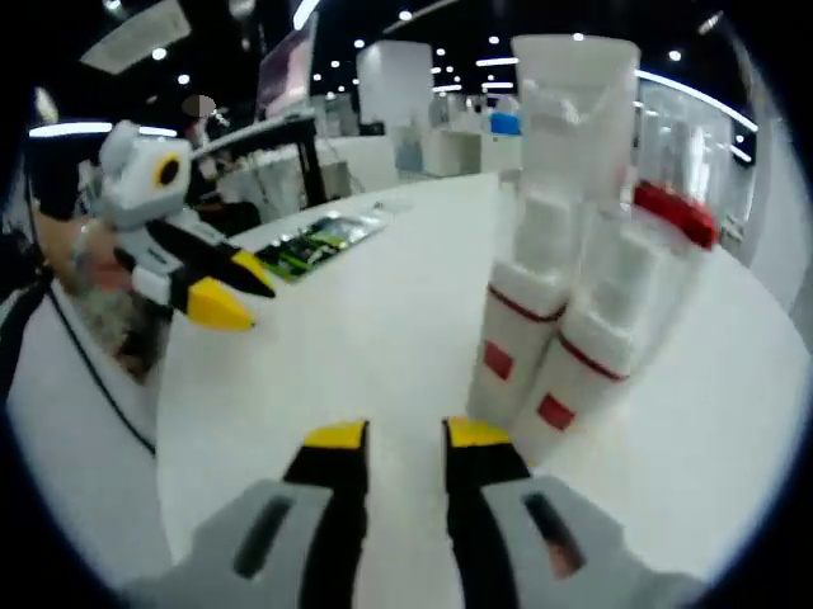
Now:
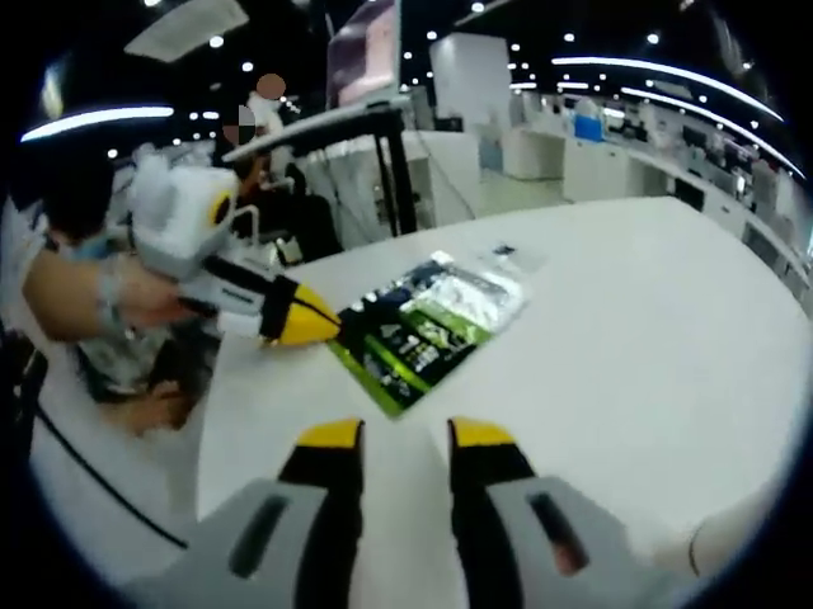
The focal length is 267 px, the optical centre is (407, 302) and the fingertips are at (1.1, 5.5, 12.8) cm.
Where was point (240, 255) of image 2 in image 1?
[191, 223]
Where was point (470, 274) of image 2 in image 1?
[354, 221]
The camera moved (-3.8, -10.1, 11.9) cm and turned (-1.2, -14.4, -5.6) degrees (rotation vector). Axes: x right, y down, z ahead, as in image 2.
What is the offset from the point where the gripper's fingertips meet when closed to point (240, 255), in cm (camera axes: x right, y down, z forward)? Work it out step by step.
In image 1: (191, 223)
Lens distortion: too large to triangulate
Depth: about 19.1 cm
Right of the camera: about -14.1 cm
Down from the camera: about -4.0 cm
From the fingertips = (right, down, depth) - fingertips = (-14.1, -4.0, 19.1) - (1.1, 5.5, 12.8) = (-15.2, -9.5, 6.3) cm
Would the fingertips close on that exact spot? no
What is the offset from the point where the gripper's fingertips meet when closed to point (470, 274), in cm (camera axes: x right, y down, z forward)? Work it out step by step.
In image 1: (354, 221)
Lens distortion: too large to triangulate
Depth: about 25.4 cm
Right of the camera: about 6.2 cm
Down from the camera: about -2.8 cm
From the fingertips = (right, down, depth) - fingertips = (6.2, -2.8, 25.4) - (1.1, 5.5, 12.8) = (5.1, -8.3, 12.6) cm
Would the fingertips close on that exact spot? no
